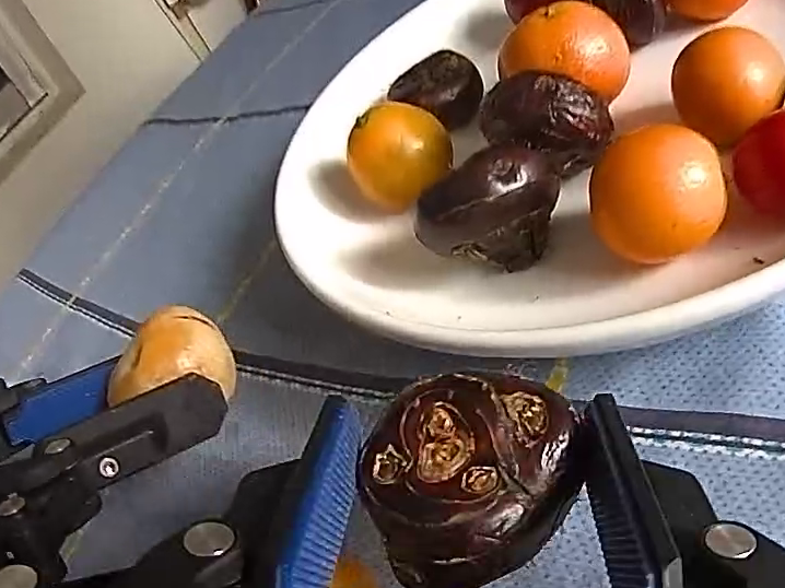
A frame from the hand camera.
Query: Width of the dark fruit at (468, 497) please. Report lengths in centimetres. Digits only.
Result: 4.0
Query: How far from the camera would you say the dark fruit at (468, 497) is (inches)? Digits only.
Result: 4.1
